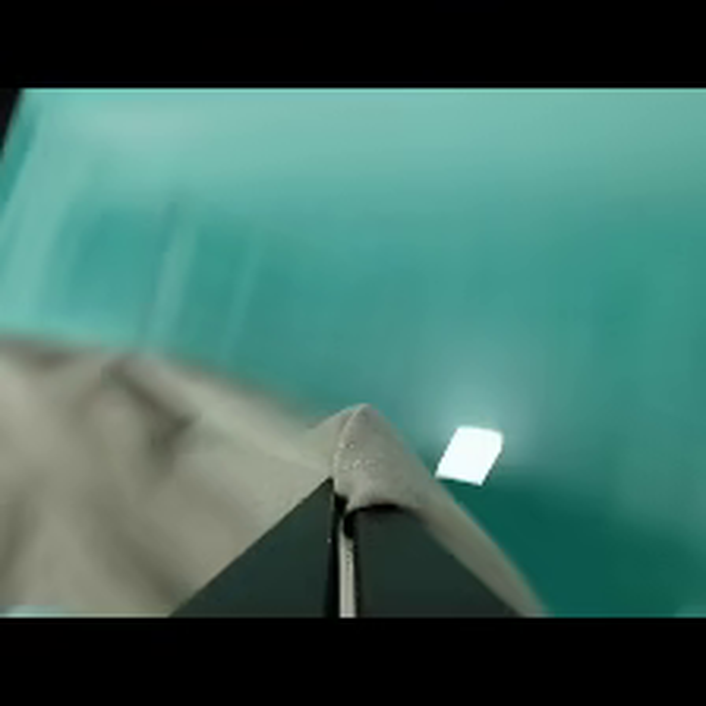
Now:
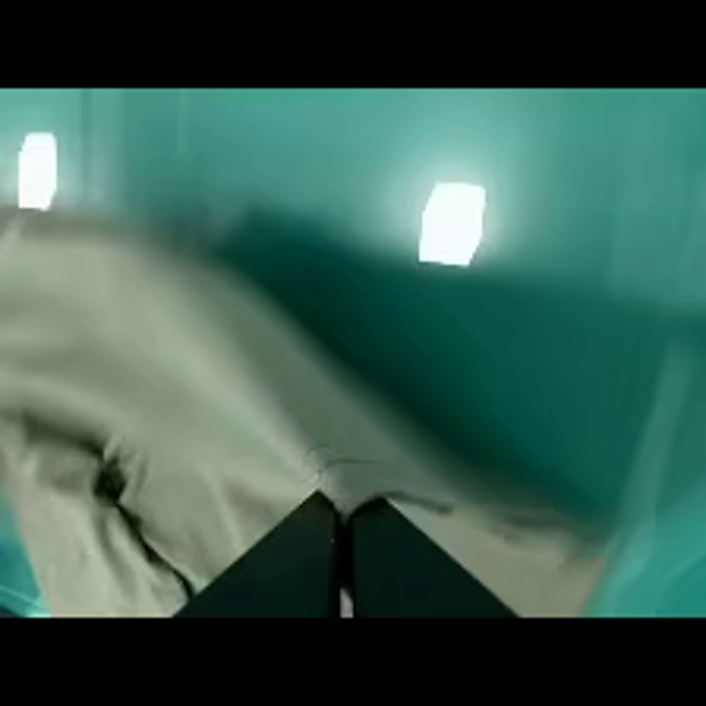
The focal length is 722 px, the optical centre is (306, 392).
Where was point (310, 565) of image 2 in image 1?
on the gripper
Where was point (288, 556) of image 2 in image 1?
on the gripper
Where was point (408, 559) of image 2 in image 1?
on the gripper
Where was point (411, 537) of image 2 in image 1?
on the gripper
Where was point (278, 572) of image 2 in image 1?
on the gripper
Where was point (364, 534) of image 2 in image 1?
on the gripper
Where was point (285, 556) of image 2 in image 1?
on the gripper
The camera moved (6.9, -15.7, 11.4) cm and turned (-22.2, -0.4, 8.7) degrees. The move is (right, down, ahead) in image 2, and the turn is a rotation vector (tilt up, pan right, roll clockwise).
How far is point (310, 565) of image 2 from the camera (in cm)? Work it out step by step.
In image 1: it moves with the camera, so can't triangulate
Depth by eye ≈ 12.3 cm
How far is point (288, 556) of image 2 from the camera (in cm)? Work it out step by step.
In image 1: it moves with the camera, so can't triangulate
Depth by eye ≈ 12.4 cm
